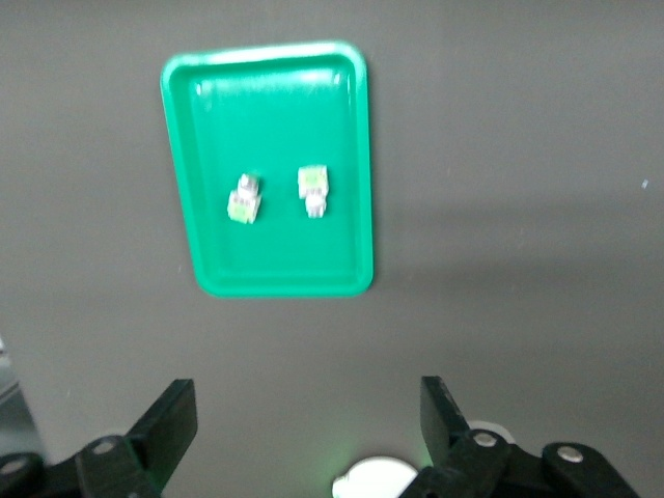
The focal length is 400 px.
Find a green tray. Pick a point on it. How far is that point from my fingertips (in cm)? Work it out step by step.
Where the fingertips would meet: at (309, 405), depth ≈ 16.4 cm
Green tray: at (264, 111), depth ≈ 53.7 cm
Forward = object depth − fingertip depth = 53.7 − 16.4 = 37.3 cm
Right of the fingertips ≈ -8.5 cm
Down from the fingertips ≈ -25.2 cm
Straight-line distance = √(forward² + right² + down²) = √(37.3² + (-8.5)² + (-25.2)²) = 45.8 cm
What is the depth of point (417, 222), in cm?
56.4
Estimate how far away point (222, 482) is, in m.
0.78
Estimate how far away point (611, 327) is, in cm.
58.2
